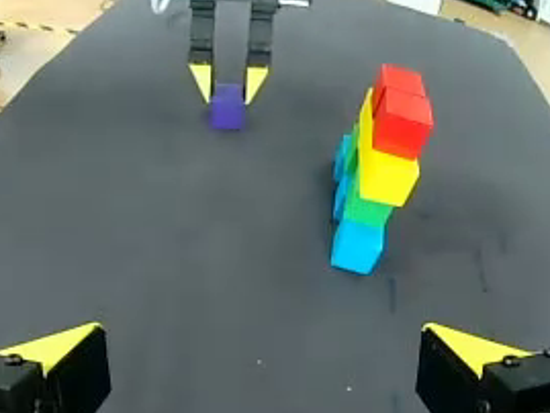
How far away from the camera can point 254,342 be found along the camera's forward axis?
26.1 centimetres

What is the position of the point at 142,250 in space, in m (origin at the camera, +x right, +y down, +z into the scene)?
(-0.093, 0.031, 0.292)

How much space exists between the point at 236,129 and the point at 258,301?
0.586 feet

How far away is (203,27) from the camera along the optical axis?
354 millimetres

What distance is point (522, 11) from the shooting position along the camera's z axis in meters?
3.50

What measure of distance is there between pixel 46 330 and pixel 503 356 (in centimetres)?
25.4

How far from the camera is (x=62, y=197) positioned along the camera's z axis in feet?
1.02

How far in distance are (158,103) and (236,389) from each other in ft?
0.93

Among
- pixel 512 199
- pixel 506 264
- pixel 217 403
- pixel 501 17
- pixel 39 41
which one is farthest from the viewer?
pixel 501 17

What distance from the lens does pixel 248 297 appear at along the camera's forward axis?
0.927 ft

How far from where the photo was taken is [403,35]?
619 mm

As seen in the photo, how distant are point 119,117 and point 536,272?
0.41 m

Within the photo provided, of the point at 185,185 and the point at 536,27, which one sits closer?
the point at 185,185

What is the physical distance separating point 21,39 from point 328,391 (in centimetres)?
235.9

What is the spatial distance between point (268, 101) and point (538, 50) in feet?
11.73

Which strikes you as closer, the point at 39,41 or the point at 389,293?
the point at 389,293

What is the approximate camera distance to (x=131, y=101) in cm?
40.2

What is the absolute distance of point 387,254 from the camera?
32.6cm

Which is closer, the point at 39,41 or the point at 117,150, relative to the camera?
the point at 117,150

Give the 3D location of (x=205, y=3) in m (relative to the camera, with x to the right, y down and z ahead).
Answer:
(-0.061, -0.175, 0.341)

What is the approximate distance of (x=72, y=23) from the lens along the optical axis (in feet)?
6.72

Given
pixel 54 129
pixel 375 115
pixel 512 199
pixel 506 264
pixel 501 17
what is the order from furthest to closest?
pixel 501 17, pixel 512 199, pixel 54 129, pixel 506 264, pixel 375 115

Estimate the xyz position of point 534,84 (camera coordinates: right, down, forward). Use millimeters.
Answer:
(434, -197, 608)
